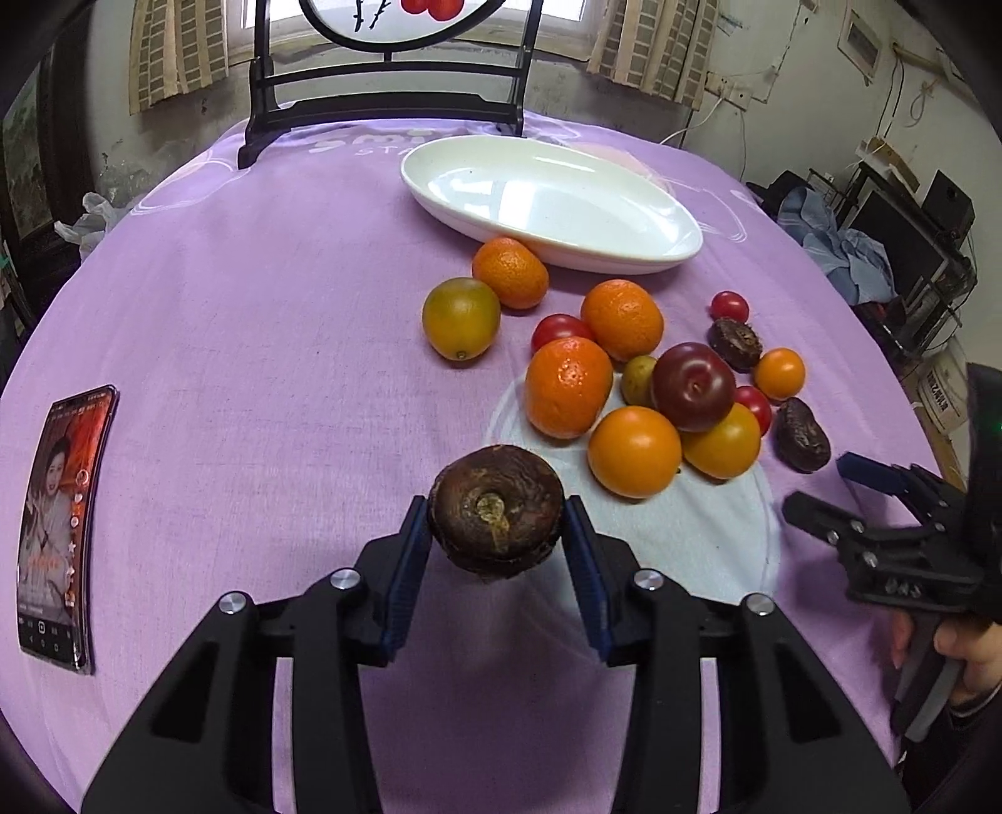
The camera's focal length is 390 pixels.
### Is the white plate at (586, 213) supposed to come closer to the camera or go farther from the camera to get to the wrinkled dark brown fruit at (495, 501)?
closer

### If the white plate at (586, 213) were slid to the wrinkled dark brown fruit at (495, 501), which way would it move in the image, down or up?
down

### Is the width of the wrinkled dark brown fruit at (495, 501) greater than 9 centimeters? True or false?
false

